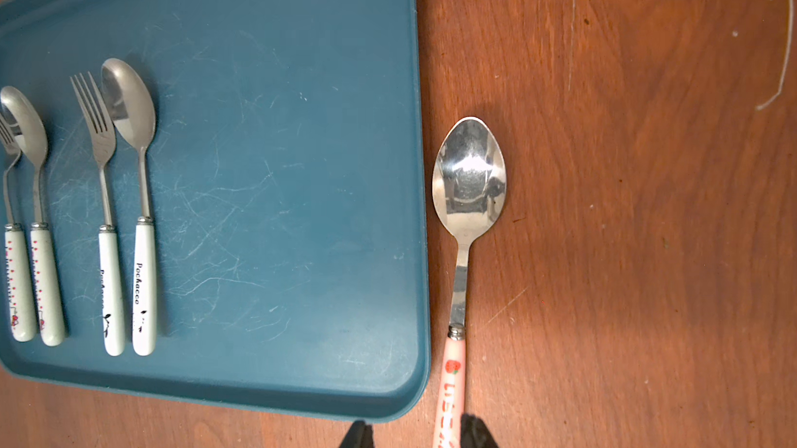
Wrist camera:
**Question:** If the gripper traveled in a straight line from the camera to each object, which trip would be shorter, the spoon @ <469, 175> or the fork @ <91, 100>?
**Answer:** The spoon

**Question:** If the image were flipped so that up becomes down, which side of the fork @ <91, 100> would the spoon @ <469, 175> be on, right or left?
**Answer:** Right

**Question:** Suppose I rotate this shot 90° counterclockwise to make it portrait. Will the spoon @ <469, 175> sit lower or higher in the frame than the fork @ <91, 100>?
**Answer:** Higher

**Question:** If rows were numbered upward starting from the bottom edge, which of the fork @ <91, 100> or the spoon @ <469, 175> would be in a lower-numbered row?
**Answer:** The spoon

